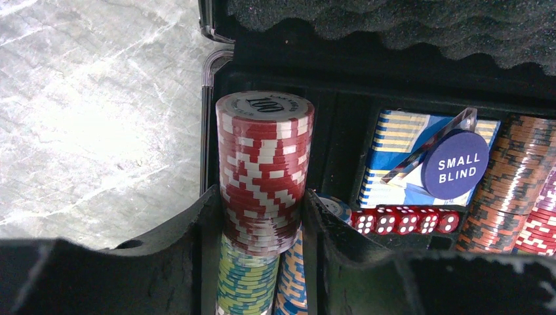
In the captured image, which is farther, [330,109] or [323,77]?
[330,109]

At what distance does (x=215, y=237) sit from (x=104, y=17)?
138 mm

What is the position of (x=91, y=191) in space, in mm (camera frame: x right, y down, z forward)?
(-119, 21, 180)

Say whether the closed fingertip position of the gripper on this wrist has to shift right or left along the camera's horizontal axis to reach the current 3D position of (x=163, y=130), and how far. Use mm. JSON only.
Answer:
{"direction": "left", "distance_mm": 65}

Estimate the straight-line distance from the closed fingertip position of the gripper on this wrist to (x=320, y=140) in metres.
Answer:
0.055

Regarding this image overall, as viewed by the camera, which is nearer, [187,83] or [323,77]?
[323,77]

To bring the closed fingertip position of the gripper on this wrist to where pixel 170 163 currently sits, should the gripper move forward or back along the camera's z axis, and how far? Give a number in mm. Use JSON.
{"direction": "forward", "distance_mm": 34}

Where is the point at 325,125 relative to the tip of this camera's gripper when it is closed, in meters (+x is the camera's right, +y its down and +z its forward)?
(0.036, -0.039, 0.025)

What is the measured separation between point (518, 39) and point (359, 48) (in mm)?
73

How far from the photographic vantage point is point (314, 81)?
141mm

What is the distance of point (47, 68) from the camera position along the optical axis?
0.152 meters

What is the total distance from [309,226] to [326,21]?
89 millimetres

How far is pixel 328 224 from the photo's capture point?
0.092 m

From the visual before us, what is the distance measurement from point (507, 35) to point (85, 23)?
0.203 meters

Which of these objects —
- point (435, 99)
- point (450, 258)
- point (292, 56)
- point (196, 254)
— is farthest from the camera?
point (435, 99)

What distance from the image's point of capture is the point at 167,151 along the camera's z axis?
0.593 feet

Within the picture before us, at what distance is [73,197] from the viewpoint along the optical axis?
0.179 metres

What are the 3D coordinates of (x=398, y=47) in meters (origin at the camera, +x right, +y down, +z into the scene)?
(0.060, -0.055, 0.139)

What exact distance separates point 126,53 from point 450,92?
0.184m

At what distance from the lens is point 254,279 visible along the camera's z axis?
0.170 metres

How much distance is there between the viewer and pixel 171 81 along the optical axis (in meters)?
0.167

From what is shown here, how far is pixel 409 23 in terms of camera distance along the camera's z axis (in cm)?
12.6

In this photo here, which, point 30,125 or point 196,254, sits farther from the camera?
point 30,125

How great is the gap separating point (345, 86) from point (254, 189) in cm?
7.3

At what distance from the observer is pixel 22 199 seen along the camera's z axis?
0.570 feet

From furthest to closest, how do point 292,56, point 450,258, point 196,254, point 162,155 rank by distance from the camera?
point 162,155, point 292,56, point 196,254, point 450,258

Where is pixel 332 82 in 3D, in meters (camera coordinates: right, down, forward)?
(0.028, -0.039, 0.143)
